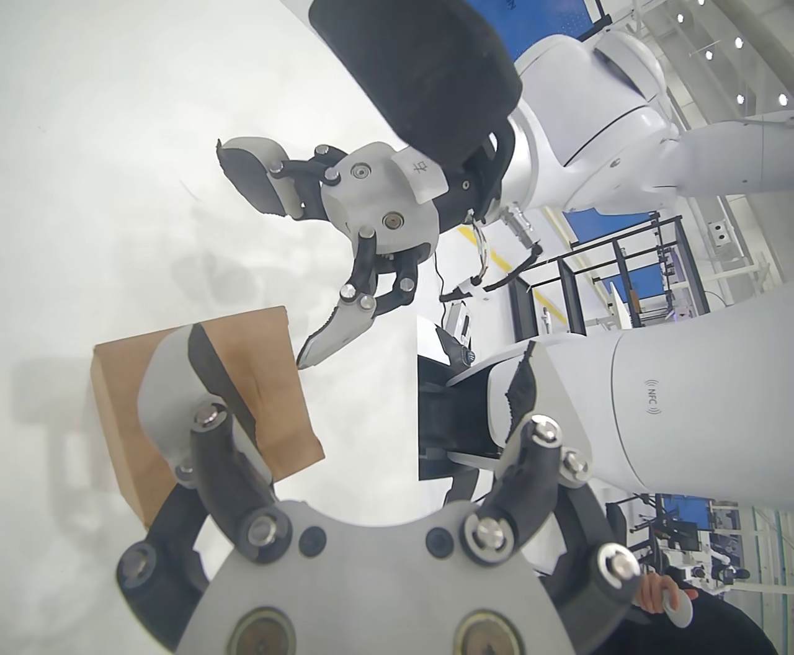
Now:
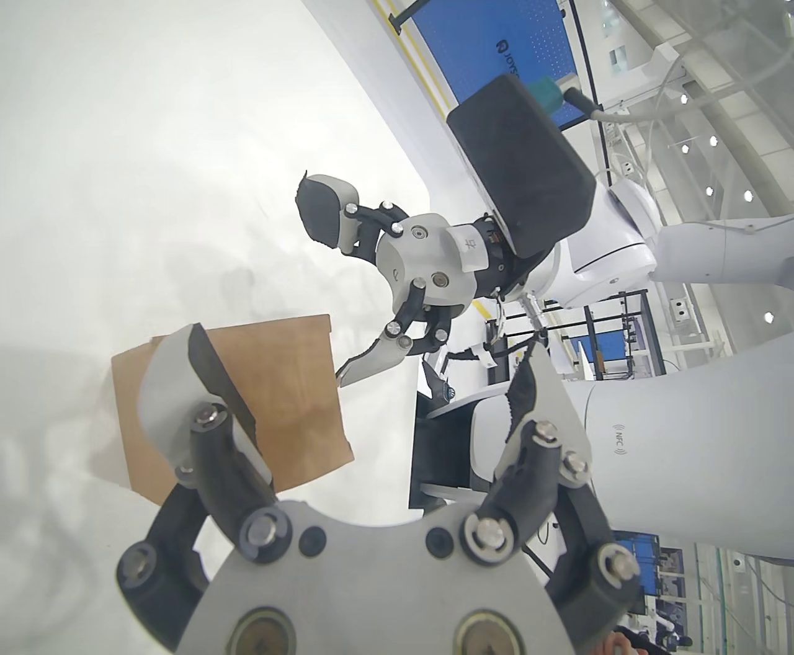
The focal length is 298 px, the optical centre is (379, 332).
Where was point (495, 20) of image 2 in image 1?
out of view
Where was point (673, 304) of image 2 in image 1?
[711, 229]
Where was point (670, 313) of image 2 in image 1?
[709, 238]
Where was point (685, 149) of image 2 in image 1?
[708, 55]
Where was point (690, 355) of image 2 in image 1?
[734, 281]
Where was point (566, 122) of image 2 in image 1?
[575, 34]
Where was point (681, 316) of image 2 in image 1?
[721, 240]
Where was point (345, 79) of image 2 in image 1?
[287, 25]
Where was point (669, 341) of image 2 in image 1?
[710, 269]
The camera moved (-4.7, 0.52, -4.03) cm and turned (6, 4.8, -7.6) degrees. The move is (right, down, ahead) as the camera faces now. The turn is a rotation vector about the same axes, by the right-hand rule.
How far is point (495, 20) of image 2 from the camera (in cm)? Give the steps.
Same point in image 1: out of view, so can't triangulate
Depth by eye ≈ 196.4 cm
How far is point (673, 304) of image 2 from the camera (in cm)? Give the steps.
Same point in image 1: (711, 229)
Lens distortion: too large to triangulate
Depth by eye ≈ 431.0 cm
